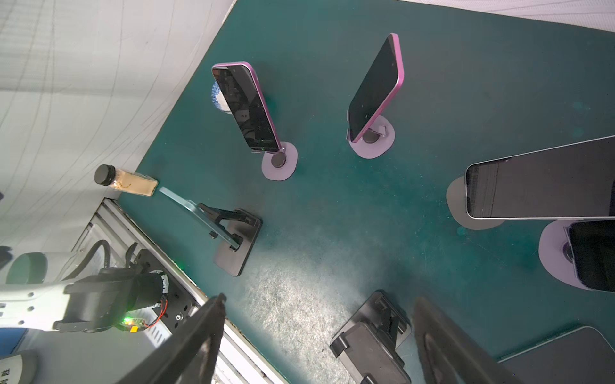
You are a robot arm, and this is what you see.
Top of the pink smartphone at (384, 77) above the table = 172 millimeters.
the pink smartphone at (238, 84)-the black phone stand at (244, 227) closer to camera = The pink smartphone.
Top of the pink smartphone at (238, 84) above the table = 191 millimeters.
